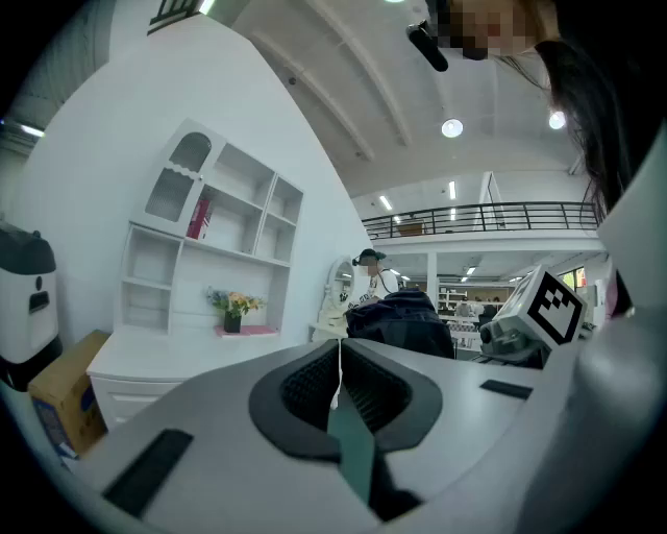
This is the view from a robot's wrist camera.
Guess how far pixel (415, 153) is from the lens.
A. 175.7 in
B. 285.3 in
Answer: A.
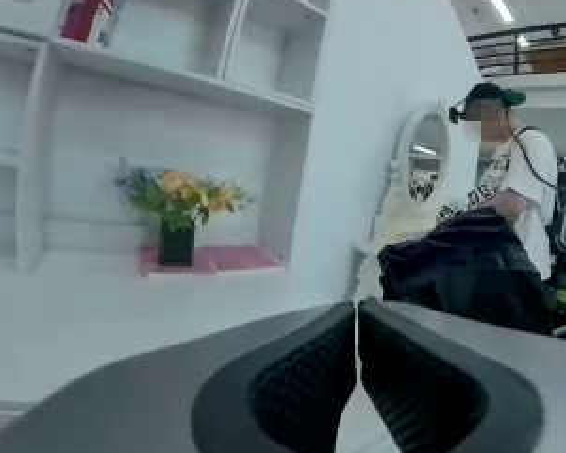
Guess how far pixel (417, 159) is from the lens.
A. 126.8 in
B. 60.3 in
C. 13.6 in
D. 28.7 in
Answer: B.
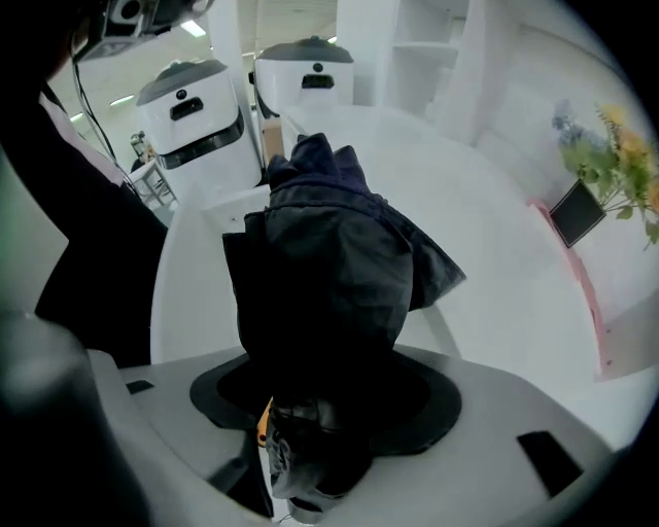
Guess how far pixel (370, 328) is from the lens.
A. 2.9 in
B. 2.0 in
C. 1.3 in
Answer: A.
